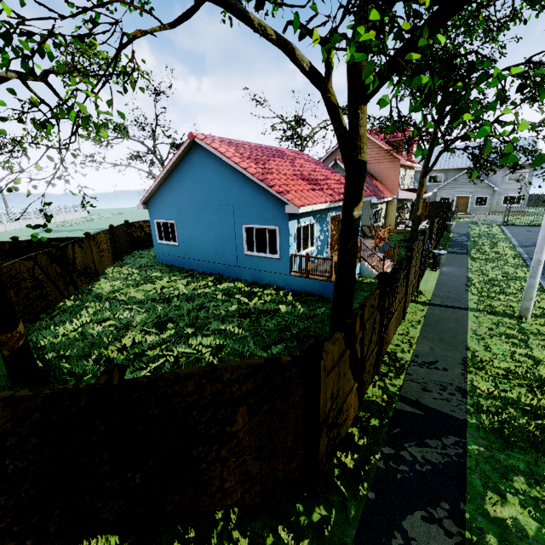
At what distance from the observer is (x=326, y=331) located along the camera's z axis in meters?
8.63

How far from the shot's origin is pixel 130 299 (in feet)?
38.6

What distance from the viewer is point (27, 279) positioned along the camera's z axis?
32.2ft

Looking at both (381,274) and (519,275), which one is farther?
(519,275)

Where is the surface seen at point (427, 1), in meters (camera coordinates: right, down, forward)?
(1.24, -2.18, 2.19)

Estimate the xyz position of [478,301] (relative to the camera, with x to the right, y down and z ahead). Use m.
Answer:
(8.15, 1.13, 10.80)

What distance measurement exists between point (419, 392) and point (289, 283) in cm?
679

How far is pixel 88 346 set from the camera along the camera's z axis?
8.47 metres

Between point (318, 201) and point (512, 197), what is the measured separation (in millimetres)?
37929

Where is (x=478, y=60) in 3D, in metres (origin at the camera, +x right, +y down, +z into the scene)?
(1.79, -1.85, 2.38)

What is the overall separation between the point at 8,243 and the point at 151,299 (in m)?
8.69

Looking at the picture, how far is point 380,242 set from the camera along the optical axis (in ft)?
54.5

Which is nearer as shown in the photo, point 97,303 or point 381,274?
point 381,274

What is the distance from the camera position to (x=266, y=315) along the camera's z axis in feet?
32.9

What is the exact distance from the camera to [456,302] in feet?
35.0

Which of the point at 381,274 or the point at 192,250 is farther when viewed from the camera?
the point at 192,250

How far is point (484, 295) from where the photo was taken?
11.3m

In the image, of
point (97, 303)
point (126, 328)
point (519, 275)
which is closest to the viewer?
point (126, 328)

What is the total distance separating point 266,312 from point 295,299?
4.84 ft

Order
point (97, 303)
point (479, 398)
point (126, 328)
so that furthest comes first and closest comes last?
1. point (97, 303)
2. point (126, 328)
3. point (479, 398)

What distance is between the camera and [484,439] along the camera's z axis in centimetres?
501

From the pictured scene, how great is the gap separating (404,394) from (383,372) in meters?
0.74

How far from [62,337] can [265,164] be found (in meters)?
10.6
